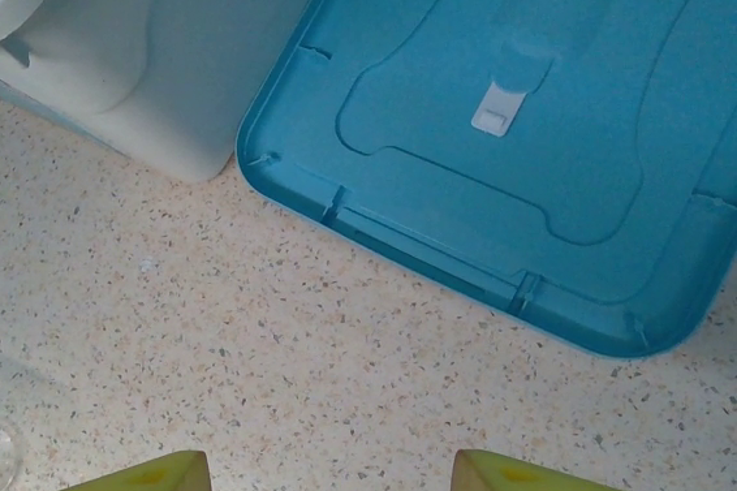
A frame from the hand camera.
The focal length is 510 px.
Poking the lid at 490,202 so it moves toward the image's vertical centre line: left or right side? Right
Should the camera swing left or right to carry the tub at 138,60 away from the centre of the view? Right
